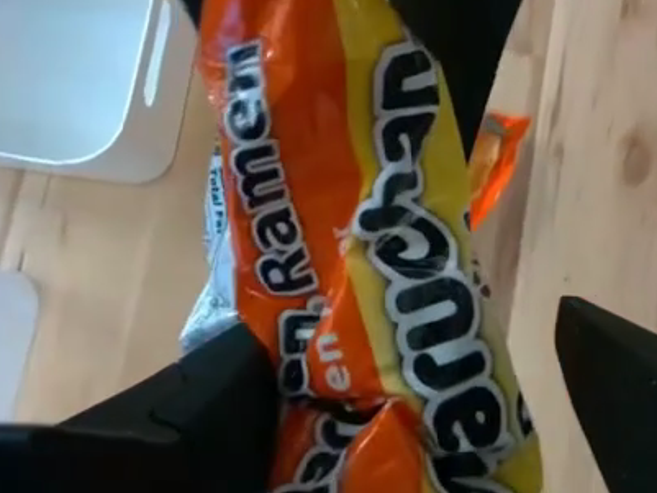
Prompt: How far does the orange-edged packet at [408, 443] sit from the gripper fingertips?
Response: roughly 39 mm

